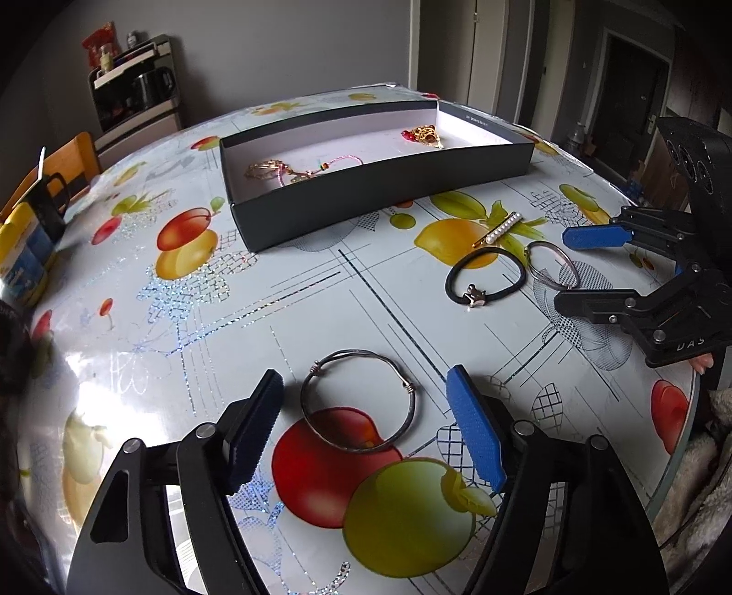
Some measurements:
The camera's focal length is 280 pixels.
- nearest pick (the surface at (x=275, y=107), the surface at (x=272, y=229)): surface at (x=272, y=229)
- the surface at (x=377, y=338) distance from the surface at (x=275, y=107) (centimeters): 57.2
- range the surface at (x=167, y=257) to the surface at (x=328, y=314) (centimeters): 15.0
- camera depth of the surface at (x=476, y=389) (centimeters): 8.9
- the surface at (x=167, y=257) depth value (centimeters): 18.3
